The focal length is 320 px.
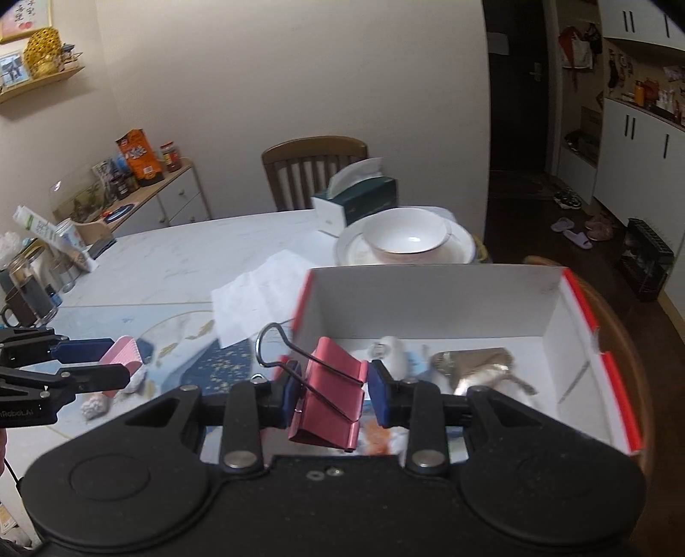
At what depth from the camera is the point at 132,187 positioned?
1.132m

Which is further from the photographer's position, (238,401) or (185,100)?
(185,100)

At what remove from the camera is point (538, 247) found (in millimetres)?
1692

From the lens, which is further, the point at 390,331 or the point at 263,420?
the point at 390,331

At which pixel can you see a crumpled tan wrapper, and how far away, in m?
[475, 364], 0.284 m

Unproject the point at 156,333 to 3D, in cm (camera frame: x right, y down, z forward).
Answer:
(-29.3, 6.6, 45.8)

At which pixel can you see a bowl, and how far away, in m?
(407, 239), 0.435 m

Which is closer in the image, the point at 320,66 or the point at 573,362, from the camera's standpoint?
the point at 573,362

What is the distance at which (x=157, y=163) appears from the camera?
111.1 centimetres

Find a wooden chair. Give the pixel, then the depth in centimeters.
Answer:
[312, 167], 125.3 centimeters

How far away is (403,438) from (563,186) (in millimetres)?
2939

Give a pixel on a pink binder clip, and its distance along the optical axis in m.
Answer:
(332, 392), 0.137 m

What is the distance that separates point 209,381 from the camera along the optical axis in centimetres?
37.3

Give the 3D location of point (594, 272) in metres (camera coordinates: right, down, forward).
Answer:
(1.539, -0.123, 1.439)

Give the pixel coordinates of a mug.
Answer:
(19, 309)

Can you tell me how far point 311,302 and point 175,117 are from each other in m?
1.326

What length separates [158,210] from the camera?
1.071 meters

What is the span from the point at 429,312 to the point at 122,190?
1.340m

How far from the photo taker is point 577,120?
70.08 inches

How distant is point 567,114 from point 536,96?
325 mm

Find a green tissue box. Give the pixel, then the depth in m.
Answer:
[359, 197], 0.541 m

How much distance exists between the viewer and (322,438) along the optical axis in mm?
123

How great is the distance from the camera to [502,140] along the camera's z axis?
2.357 metres
